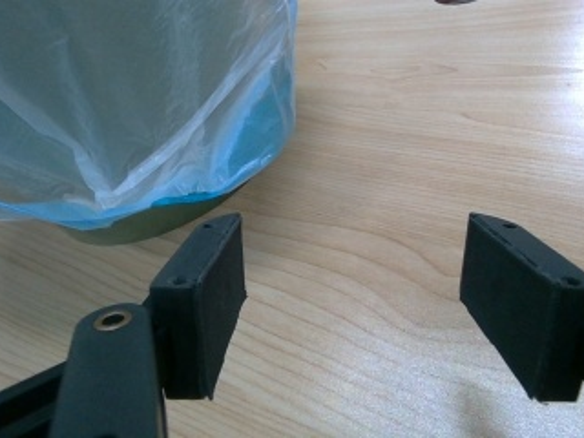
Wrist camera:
From the camera's viewpoint, is point (50, 358) closer in than point (396, 125)? Answer: yes
Estimate the camera's range to point (490, 331). Measure in cm. Answer: 8.7 cm
Of point (302, 325) and point (48, 292), is the latter farther from the camera? Answer: yes
How far from the camera would you say point (409, 354) is? Measure in cm. Answer: 13.8 cm
Where along the depth axis is point (349, 385), counting from the camera? Measure in cm. Answer: 13.8 cm
